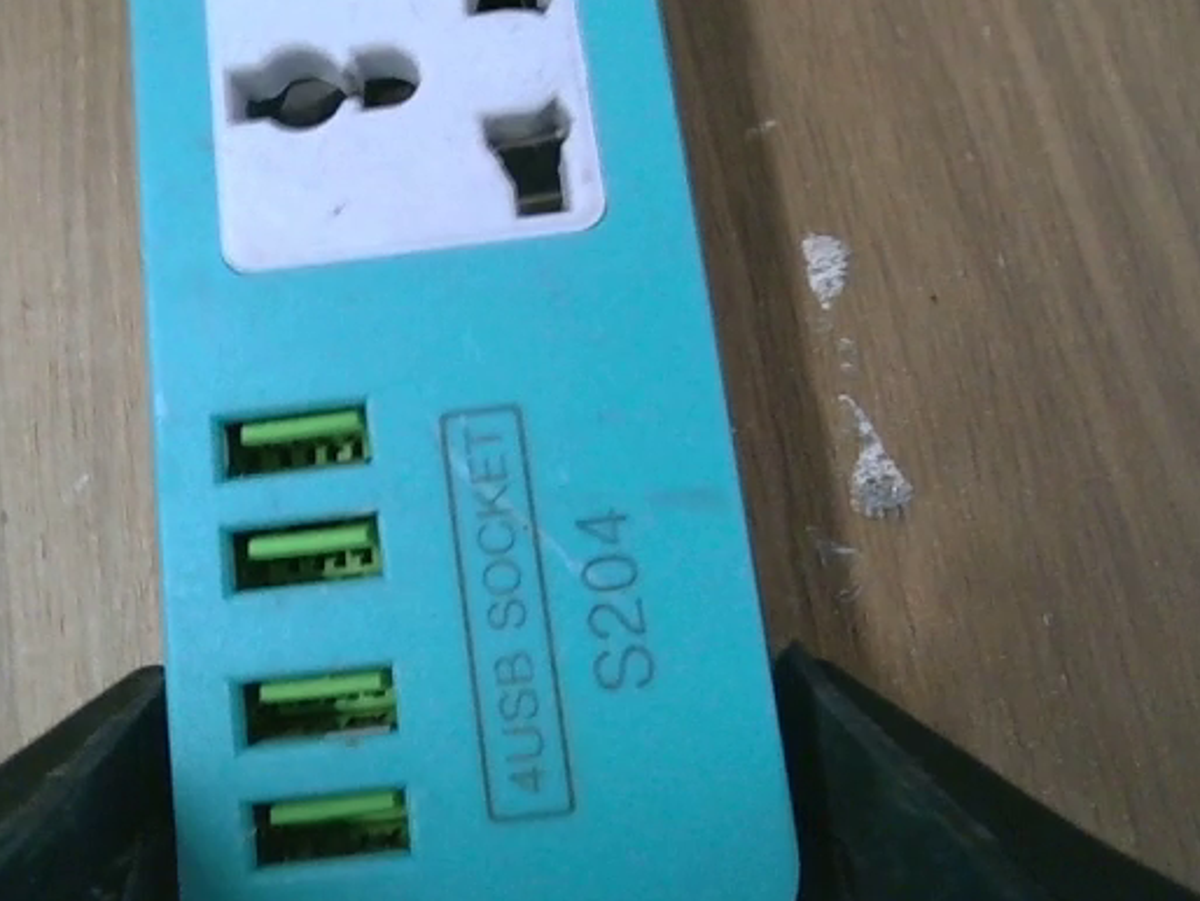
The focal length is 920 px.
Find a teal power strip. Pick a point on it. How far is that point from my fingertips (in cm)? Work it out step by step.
Where the fingertips would meet: at (484, 716), depth ≈ 9.6 cm
Teal power strip: at (472, 724), depth ≈ 7.2 cm
Ahead = object depth - fingertip depth = 7.2 - 9.6 = -2.4 cm
Right of the fingertips ≈ -0.1 cm
Down from the fingertips ≈ -0.7 cm
Total distance = √(ahead² + right² + down²) = √((-2.4)² + (-0.1)² + (-0.7)²) = 2.5 cm
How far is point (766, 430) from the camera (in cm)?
10.5
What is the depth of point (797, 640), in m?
0.097
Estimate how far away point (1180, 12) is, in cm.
11.2
